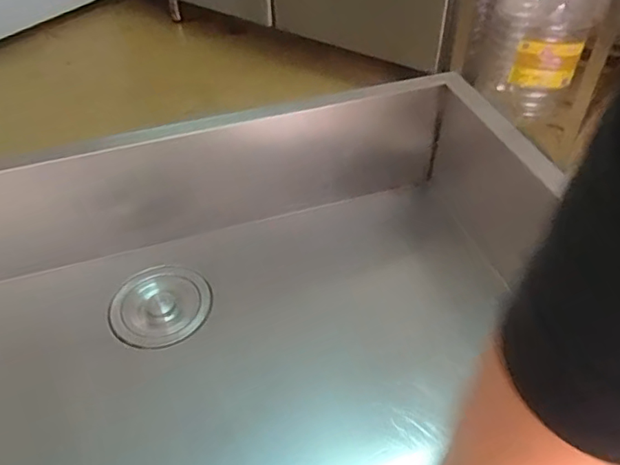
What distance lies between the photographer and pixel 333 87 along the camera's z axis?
197.8 centimetres

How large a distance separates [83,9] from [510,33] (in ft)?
6.186

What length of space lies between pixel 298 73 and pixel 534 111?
874mm

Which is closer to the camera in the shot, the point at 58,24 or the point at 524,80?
the point at 524,80

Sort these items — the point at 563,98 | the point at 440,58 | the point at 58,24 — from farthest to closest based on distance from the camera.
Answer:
the point at 58,24 → the point at 440,58 → the point at 563,98

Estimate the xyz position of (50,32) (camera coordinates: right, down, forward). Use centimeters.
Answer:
(-107.9, -83.1, 226.7)

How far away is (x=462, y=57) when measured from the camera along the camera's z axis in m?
1.752

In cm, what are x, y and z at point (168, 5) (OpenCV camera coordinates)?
(-64.7, -104.0, 250.1)

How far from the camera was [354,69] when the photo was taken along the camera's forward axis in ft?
6.408

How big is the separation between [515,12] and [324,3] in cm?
63.7

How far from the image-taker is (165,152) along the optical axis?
64.5 centimetres

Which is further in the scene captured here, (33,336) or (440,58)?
(440,58)

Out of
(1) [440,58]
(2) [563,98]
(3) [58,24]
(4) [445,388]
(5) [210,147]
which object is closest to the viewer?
(5) [210,147]

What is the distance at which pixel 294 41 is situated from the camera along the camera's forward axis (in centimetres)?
197.6

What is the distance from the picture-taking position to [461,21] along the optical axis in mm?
1663

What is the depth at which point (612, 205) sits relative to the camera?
19.4 cm

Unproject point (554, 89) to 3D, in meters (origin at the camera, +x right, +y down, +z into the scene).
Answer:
(0.652, -0.383, 1.455)

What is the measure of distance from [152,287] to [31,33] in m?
2.148

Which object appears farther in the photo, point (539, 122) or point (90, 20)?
point (90, 20)

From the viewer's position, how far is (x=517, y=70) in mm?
1403

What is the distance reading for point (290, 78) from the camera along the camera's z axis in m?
2.064

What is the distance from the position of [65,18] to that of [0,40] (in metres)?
0.299

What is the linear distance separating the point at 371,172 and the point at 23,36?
6.949 feet
